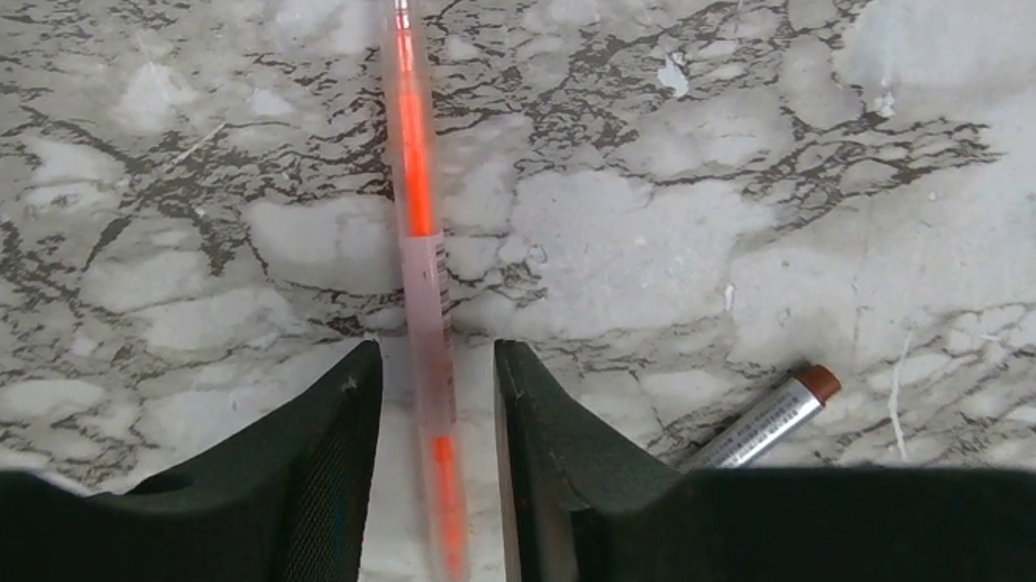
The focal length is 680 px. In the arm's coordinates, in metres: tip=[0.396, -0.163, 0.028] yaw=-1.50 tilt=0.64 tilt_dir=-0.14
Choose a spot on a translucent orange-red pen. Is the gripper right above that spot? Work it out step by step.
Translucent orange-red pen: pixel (403, 35)
Spot straight below the gripper: (432, 337)
Error right in the image ~ -0.006 m
Error up in the image ~ 0.068 m
Image right, in the arm's axes = (cos(yaw), sin(yaw)) = (cos(-1.50), sin(-1.50)) = (0.071, -0.997)
Image up, in the arm's axes = (-sin(yaw), cos(yaw)) = (0.997, 0.071)
Move = error right * image right + error up * image up = -0.006 * (0.071, -0.997) + 0.068 * (0.997, 0.071) = (0.067, 0.011) m
Target = tip + move = (0.396, -0.163) + (0.067, 0.011) = (0.463, -0.152) m
Distance to move = sqrt(0.067**2 + 0.011**2) = 0.068 m
Lined up (within 0.02 m)? 0.068 >= 0.02, so no
